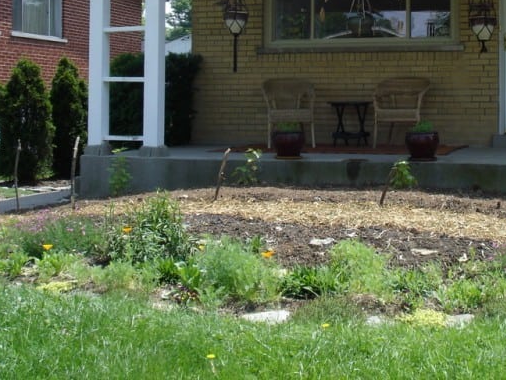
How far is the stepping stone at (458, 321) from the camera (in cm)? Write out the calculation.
Endpoints: (446, 320), (474, 318)
Real size ≈ 14.3 cm
Size in the image = sqrt((474 - 446)^2 + (320 - 318)^2) = 28 px
Focal length ≈ 770 px
Distance = focal length * real size / size in the image = 770 * 14.3 / 28 = 393.2 cm
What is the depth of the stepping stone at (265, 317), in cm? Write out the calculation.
Endpoints: (241, 317), (290, 316)
Real size ≈ 26.5 cm
Size in the image = sqrt((290 - 241)^2 + (317 - 316)^2) = 49 px
Distance = focal length * real size / size in the image = 770 * 26.5 / 49 = 416.4 cm
